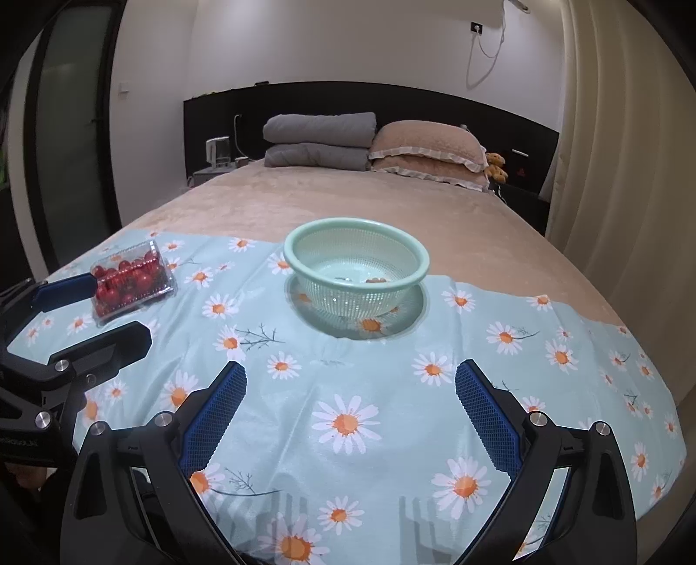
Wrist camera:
Operator: The basket at (x=334, y=256) and the daisy-print cloth: which of them is farther from the lens? Format: JSON
Robot: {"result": "basket"}
Operator: If I drew a straight line from the basket at (x=334, y=256) to the daisy-print cloth at (x=351, y=453), how long would it be? (in centimetres) Roughly is fine. Format: JSON
Robot: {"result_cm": 34}
Operator: I'm curious how wide the basket at (x=334, y=256) is. (in centimetres) Roughly is fine. Format: JSON
Robot: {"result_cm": 18}
